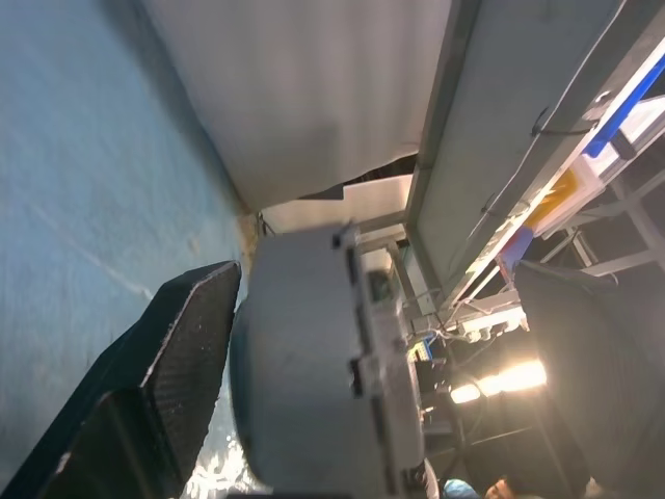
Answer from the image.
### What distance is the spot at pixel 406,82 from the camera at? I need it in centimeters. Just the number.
80.9

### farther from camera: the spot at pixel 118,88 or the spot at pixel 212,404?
spot at pixel 118,88

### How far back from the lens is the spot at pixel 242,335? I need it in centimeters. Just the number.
9.1

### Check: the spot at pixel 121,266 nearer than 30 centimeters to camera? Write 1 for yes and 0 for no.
1

